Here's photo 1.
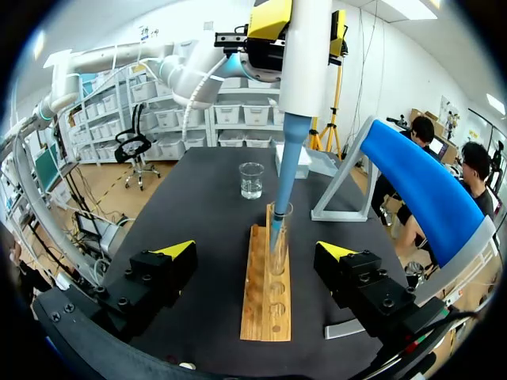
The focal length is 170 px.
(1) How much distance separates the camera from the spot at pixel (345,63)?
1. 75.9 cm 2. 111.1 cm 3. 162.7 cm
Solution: 3
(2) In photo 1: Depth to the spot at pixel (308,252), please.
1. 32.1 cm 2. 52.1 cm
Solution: 1
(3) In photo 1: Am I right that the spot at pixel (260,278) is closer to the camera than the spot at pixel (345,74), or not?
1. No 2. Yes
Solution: 2
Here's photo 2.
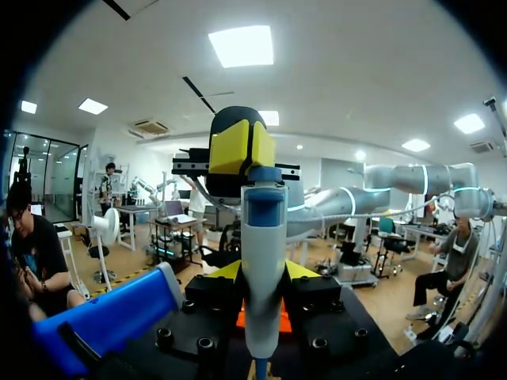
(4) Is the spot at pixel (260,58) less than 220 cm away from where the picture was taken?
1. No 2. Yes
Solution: 2
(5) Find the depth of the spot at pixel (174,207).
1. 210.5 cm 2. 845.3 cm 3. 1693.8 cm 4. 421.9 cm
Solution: 1
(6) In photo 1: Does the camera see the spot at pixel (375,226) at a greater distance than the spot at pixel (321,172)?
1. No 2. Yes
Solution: 1
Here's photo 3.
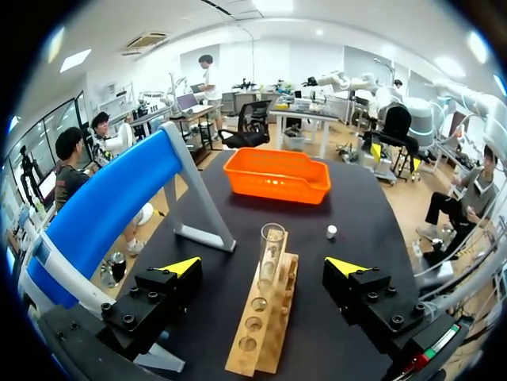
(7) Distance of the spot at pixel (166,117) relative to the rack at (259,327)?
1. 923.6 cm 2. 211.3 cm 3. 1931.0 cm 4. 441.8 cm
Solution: 4
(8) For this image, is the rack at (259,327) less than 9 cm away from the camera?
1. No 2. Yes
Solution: 1
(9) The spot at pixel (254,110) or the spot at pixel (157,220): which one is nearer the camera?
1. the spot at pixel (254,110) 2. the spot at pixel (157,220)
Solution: 2
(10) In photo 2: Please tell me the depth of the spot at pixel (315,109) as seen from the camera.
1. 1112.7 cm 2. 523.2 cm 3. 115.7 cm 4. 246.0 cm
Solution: 4
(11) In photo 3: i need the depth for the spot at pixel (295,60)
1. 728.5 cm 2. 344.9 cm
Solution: 2
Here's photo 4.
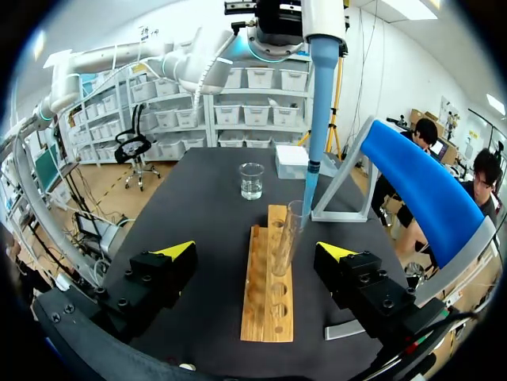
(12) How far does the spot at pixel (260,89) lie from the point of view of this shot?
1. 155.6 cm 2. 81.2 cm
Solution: 1
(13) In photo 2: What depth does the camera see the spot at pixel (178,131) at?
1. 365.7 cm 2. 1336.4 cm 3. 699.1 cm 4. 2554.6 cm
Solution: 1
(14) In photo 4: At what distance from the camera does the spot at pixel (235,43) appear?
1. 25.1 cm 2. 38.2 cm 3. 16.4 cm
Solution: 1
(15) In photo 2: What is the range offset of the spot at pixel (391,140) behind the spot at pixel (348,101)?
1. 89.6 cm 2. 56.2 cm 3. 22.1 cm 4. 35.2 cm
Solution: 1
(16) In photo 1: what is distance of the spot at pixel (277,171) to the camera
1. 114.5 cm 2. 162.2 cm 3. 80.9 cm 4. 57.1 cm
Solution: 4
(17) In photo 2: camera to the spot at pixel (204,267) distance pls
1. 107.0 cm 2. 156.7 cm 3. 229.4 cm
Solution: 3
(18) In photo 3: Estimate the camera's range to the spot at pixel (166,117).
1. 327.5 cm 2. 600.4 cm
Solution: 1
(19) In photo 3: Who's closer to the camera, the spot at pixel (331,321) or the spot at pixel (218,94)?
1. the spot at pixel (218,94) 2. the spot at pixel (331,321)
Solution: 2
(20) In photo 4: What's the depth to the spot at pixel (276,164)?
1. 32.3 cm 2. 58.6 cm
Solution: 2
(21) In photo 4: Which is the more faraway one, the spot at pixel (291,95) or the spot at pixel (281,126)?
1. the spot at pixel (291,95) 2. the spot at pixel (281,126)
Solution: 2
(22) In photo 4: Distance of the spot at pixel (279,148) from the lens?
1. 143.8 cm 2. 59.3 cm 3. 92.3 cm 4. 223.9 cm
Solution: 2
